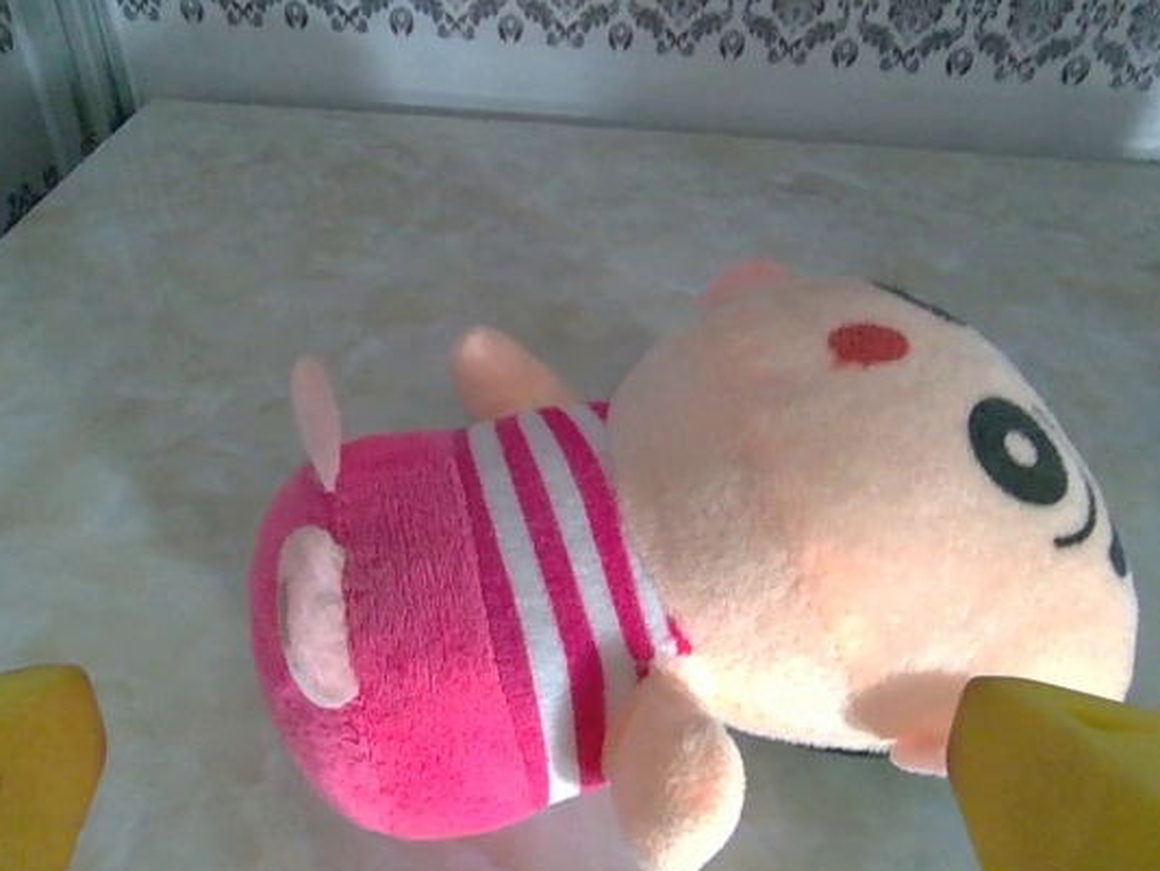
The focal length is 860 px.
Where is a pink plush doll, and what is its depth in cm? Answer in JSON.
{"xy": [824, 515], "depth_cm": 15.0}
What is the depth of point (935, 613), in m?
0.145
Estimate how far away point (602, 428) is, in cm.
18.0
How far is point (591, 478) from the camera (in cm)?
17.0
